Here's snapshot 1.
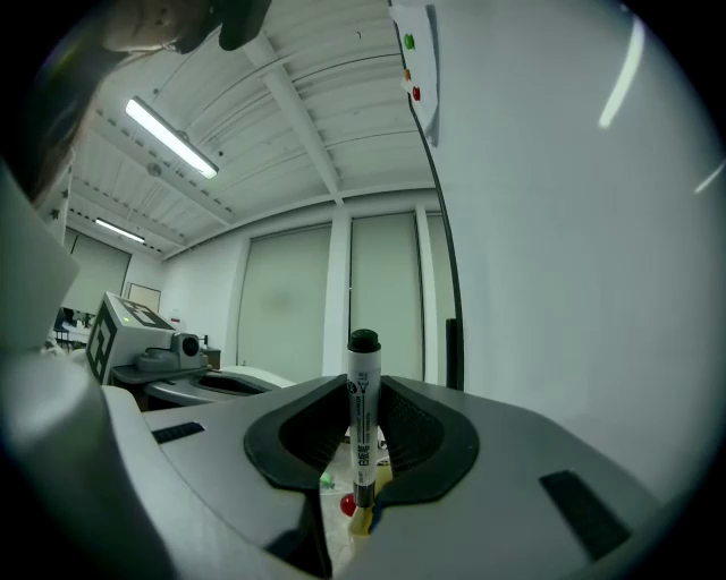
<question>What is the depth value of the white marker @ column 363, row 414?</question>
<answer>0.08 m</answer>
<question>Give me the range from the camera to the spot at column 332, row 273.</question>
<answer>2.00 m</answer>
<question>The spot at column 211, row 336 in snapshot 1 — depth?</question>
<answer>2.17 m</answer>
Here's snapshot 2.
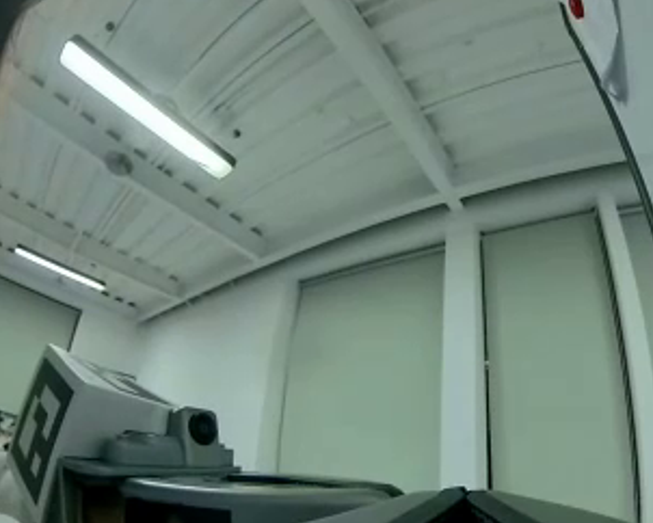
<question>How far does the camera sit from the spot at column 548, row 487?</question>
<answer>1.16 m</answer>
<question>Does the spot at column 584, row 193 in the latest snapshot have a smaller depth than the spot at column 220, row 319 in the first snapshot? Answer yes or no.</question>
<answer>Yes</answer>
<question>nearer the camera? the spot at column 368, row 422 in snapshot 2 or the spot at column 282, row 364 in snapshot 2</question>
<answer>The spot at column 368, row 422 in snapshot 2</answer>
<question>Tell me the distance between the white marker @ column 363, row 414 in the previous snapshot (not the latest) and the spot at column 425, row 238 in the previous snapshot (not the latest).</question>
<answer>2.02 m</answer>
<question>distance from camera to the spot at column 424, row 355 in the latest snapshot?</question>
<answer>2.06 m</answer>
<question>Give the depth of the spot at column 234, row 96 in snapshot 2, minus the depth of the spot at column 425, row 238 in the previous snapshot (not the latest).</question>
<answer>0.37 m</answer>
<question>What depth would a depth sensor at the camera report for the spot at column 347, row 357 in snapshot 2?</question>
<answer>2.51 m</answer>
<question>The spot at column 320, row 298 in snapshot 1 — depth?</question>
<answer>2.08 m</answer>
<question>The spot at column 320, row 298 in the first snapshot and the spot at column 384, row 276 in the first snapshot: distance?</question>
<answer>0.82 m</answer>
